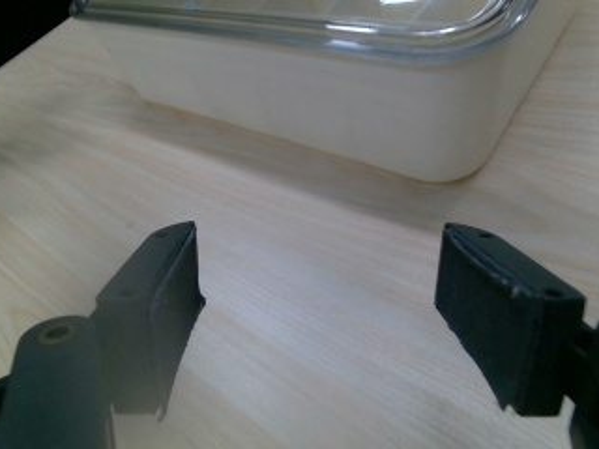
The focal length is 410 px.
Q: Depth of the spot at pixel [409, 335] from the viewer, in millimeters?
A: about 164 mm
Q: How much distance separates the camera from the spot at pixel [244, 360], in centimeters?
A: about 17.6 cm
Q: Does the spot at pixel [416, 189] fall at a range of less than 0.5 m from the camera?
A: yes
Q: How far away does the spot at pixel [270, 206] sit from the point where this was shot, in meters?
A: about 0.226 m
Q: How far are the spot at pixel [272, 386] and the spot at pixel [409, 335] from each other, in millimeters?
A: about 59 mm
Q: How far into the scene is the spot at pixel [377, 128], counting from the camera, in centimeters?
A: about 18.9 cm
